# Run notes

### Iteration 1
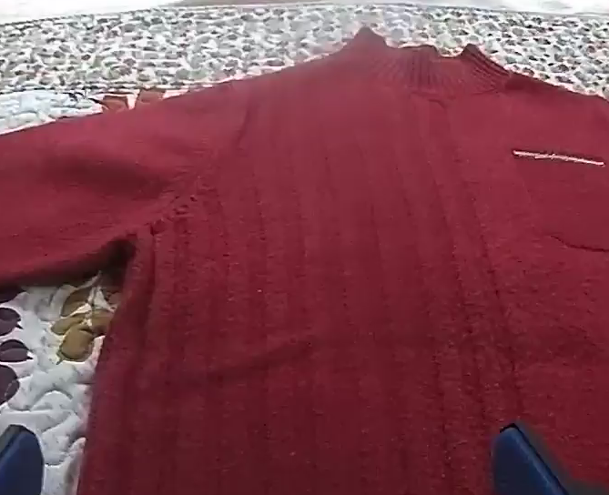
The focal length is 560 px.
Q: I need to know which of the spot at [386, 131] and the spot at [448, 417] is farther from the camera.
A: The spot at [386, 131].
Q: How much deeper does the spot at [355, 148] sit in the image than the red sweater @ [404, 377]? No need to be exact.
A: 119 mm.
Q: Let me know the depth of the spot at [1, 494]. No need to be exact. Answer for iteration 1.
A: 84 mm.

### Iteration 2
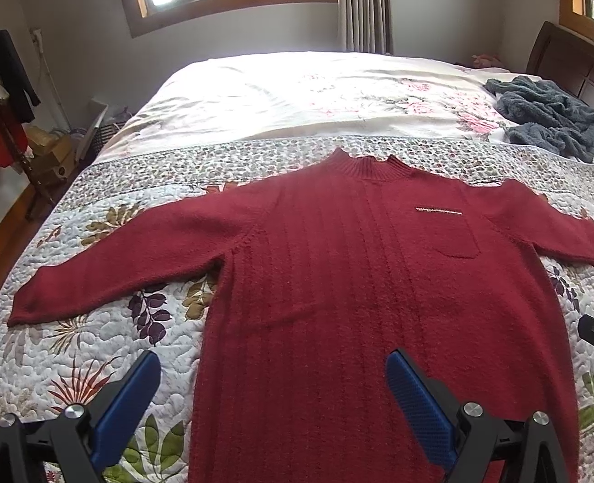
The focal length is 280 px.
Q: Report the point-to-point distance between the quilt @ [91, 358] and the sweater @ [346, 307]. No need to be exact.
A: 309 mm.
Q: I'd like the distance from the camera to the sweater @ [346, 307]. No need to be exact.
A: 291 mm.

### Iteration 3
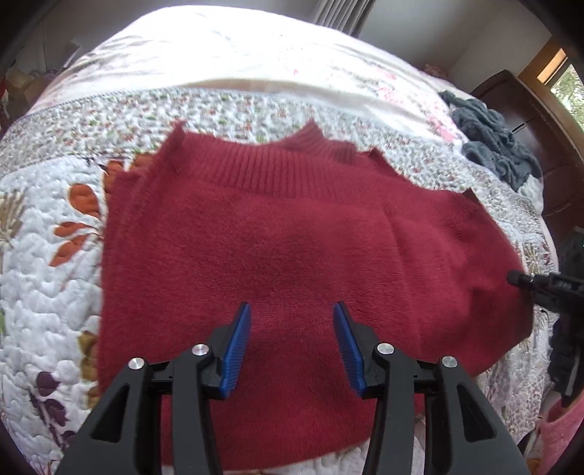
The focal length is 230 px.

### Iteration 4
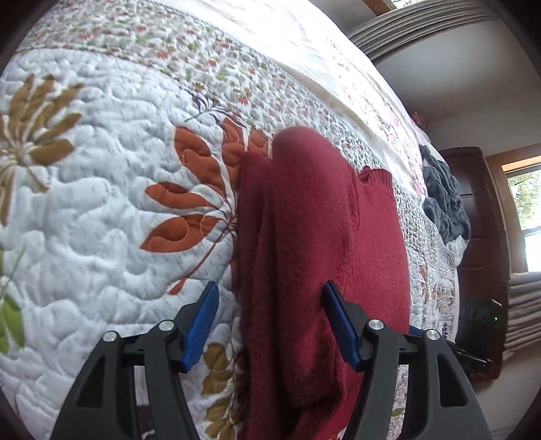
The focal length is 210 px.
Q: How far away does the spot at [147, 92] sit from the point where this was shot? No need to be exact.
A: 106 mm.
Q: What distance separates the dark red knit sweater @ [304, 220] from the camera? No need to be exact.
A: 117 mm.
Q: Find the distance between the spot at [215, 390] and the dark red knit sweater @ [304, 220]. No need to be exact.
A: 125 mm.
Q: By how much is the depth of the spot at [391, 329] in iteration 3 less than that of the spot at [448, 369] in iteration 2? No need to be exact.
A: 72 mm.
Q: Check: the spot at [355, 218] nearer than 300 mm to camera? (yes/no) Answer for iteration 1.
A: No.
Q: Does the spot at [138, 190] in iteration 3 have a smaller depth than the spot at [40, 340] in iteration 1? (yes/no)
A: Yes.
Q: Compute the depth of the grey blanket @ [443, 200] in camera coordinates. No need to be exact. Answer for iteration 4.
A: 755 mm.
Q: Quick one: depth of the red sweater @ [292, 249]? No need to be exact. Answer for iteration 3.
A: 173 mm.
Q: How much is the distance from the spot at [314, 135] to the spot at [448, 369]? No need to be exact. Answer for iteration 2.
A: 524 mm.
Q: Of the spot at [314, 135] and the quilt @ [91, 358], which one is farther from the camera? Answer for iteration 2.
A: The spot at [314, 135].
